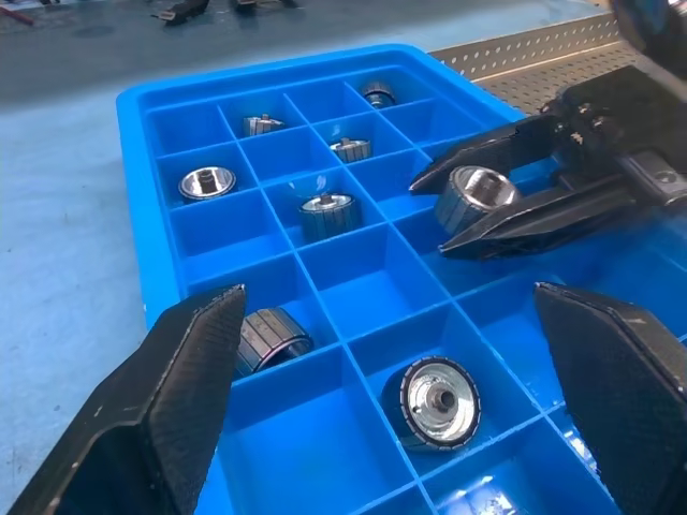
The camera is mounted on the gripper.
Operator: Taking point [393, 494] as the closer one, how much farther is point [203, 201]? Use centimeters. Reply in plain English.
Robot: Just about 9.7 cm.
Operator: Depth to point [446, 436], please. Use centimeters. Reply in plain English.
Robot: Its depth is about 16.6 cm.
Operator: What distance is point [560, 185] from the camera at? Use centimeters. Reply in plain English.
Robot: 18.7 cm or so.
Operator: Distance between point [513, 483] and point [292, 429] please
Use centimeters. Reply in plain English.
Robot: ~9.2 cm
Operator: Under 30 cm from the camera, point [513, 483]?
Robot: yes
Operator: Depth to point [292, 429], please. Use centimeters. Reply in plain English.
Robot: 18.1 cm.
